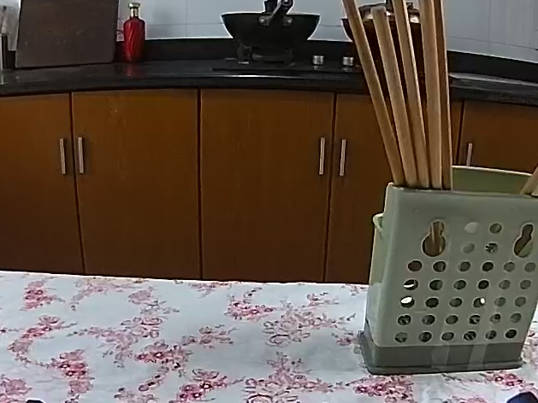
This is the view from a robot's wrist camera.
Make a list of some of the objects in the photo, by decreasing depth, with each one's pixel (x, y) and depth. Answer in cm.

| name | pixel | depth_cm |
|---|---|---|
| wooden cabinet | [267, 159] | 146.0 |
| wooden cabinet | [135, 155] | 144.2 |

